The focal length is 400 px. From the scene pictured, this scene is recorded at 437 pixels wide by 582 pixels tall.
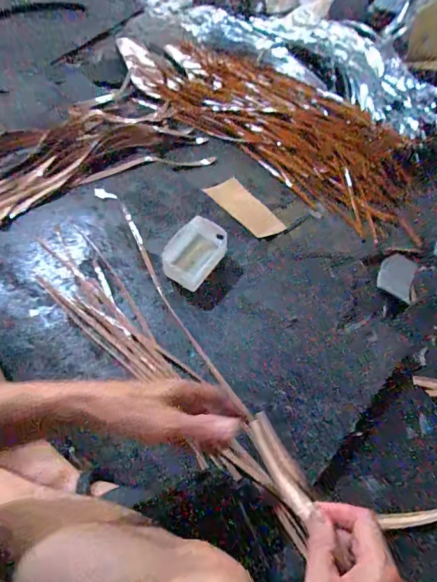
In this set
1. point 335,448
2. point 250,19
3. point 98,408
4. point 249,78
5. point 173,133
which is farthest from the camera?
point 250,19

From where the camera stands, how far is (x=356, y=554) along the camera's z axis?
12.53 inches

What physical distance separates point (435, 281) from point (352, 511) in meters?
0.476

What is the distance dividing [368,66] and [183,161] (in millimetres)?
466

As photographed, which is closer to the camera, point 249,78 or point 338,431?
point 338,431

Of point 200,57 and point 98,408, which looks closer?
point 98,408

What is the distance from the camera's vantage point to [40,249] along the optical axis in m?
0.654

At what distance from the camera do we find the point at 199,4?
1108 mm

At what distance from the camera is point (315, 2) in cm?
108.6

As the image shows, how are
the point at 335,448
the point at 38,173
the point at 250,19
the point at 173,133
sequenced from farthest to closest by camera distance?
the point at 250,19
the point at 173,133
the point at 38,173
the point at 335,448

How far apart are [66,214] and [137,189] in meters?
0.130

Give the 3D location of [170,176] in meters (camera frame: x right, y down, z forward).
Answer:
(-0.091, -0.218, 0.764)

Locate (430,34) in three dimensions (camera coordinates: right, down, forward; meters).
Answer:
(0.424, -0.512, 0.801)

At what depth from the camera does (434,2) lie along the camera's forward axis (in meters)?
0.785

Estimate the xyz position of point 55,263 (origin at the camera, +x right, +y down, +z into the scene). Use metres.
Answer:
(-0.261, -0.043, 0.642)

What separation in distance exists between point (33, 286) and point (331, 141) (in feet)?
2.040

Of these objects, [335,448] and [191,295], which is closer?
[335,448]

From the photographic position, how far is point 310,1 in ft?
3.573

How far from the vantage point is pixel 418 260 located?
2.318 feet

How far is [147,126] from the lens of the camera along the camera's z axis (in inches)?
32.40

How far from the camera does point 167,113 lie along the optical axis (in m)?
0.859

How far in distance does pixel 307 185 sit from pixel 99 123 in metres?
0.427

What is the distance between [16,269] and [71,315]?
5.07 inches
